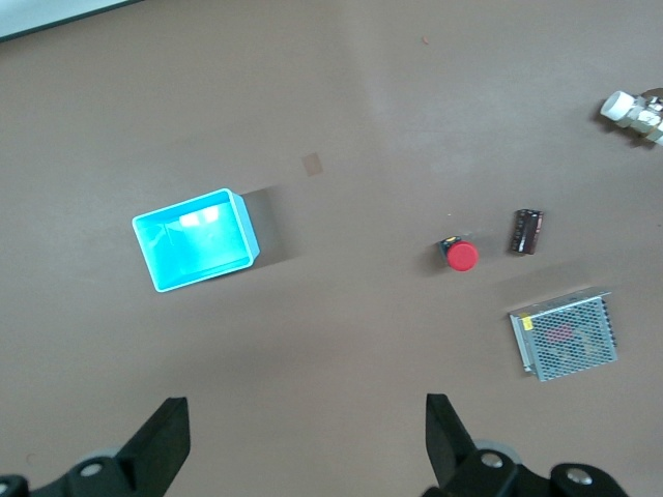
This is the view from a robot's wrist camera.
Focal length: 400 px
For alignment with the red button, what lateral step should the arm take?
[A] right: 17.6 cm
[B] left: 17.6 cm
A
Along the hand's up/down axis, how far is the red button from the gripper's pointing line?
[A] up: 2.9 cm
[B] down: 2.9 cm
A
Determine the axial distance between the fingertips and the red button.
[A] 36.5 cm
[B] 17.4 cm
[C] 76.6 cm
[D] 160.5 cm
A
